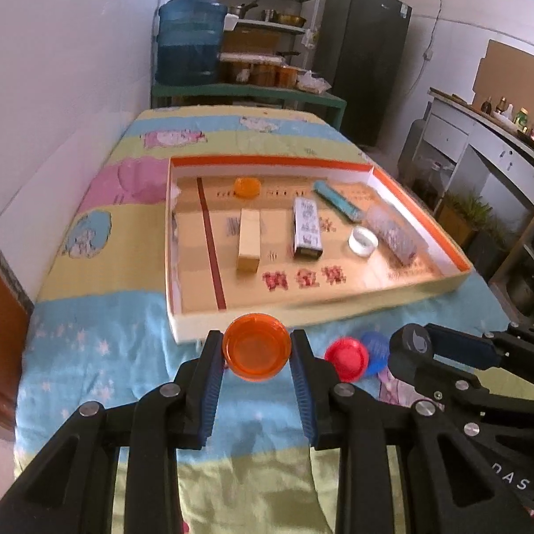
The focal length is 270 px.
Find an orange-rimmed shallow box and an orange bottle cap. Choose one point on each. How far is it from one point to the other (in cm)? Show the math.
Orange-rimmed shallow box: pixel (208, 293), depth ≈ 20.6 cm
Orange bottle cap: pixel (247, 187), depth ≈ 30.4 cm
Gap in the image plane ≈ 11.5 cm
Depth gap = 30.4 − 20.6 = 9.8 cm
Total distance = √(gap in the image plane² + depth gap²) = √(11.5² + 9.8²) = 15.1 cm
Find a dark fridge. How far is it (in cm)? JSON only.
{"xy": [353, 47], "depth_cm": 141.9}
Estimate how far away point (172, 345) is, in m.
0.172
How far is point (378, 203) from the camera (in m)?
0.349
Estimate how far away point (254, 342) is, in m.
0.119
